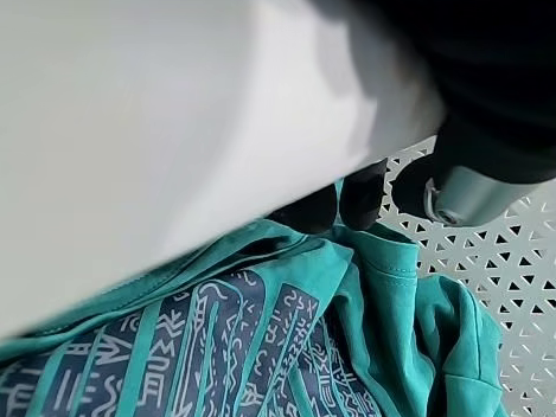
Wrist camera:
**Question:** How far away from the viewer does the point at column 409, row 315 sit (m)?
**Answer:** 0.182 meters

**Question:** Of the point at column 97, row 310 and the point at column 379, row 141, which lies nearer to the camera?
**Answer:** the point at column 379, row 141

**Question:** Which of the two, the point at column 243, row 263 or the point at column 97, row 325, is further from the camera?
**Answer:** the point at column 243, row 263

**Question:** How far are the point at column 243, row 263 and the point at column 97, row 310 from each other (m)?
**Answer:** 0.056 meters

